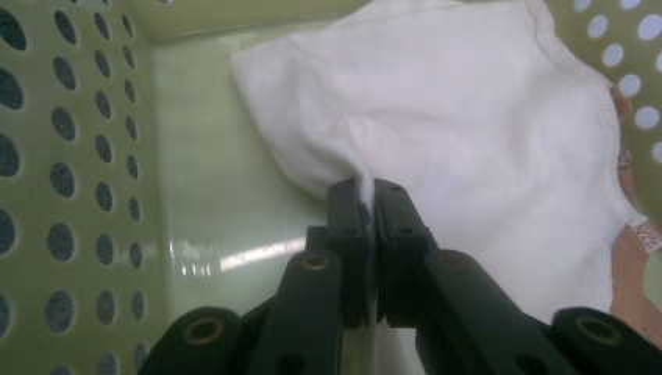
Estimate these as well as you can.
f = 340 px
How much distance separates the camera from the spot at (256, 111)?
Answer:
5.0 inches.
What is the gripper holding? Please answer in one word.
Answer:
Cloth
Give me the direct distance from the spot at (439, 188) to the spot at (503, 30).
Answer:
3.1 inches.
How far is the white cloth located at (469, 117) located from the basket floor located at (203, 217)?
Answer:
4.2 inches.
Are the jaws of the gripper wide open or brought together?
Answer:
Brought together
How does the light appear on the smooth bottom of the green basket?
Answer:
The light produces a bright, glossy reflection on the bottom of the basket.
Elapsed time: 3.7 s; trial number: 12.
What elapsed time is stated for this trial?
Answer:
3.7 s
